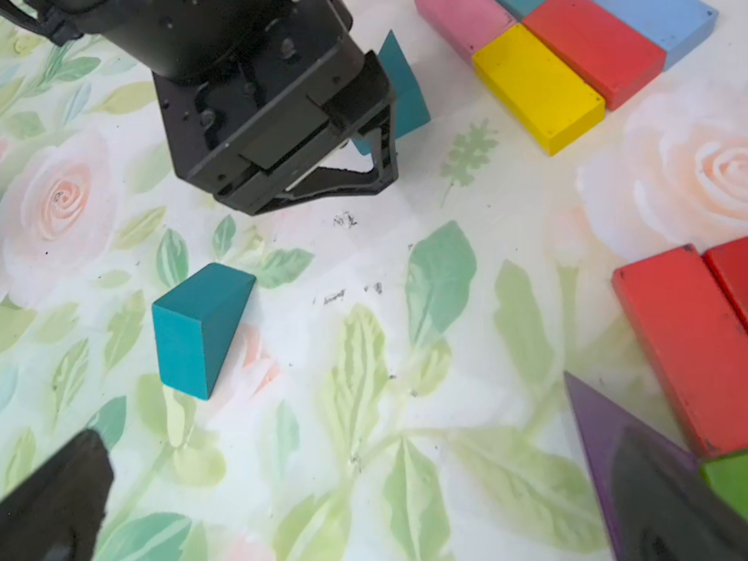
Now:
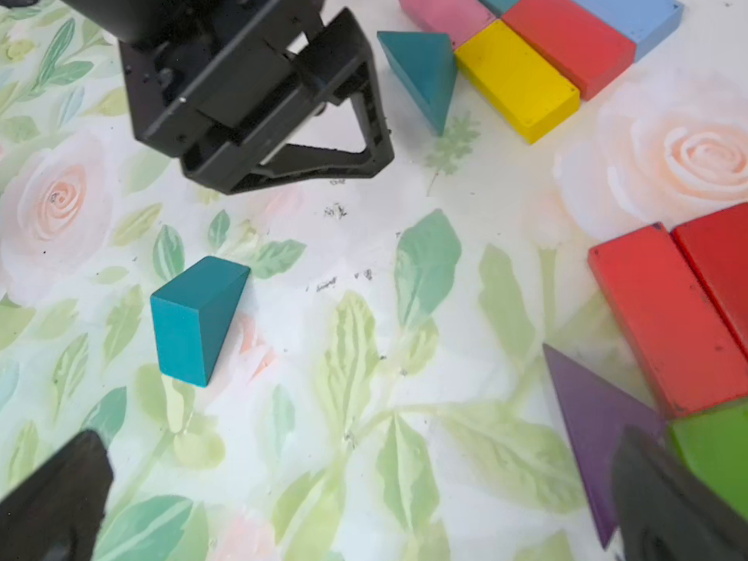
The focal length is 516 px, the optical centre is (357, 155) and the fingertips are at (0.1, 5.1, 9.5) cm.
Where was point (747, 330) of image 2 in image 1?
out of view
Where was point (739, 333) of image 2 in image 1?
out of view
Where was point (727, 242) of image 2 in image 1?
out of view
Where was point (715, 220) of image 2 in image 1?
out of view
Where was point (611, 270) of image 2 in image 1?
[637, 293]
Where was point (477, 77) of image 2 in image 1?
[496, 83]
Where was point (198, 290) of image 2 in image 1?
[202, 298]
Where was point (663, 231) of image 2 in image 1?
[694, 253]
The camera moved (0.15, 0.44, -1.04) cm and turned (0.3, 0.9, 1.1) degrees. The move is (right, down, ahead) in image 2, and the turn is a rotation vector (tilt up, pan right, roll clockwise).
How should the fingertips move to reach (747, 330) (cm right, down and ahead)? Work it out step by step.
Match in image 1: out of view, so can't triangulate
Depth by eye ~ 17.3 cm
Right of the camera ~ 13.1 cm
Down from the camera ~ 5.5 cm
Offset = (right, down, depth) - fingertips = (13.1, 5.5, 17.3) - (0.1, 5.1, 9.5) = (13.0, 0.4, 7.8) cm
If I closed now, would that point be between the fingertips? no
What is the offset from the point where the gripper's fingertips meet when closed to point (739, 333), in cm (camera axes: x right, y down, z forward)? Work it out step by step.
Match in image 1: out of view, so can't triangulate
Depth by eye ~ 17.4 cm
Right of the camera ~ 12.9 cm
Down from the camera ~ 5.6 cm
Offset = (right, down, depth) - fingertips = (12.9, 5.6, 17.4) - (0.1, 5.1, 9.5) = (12.8, 0.5, 7.9) cm
If I closed now, would that point be between the fingertips? no
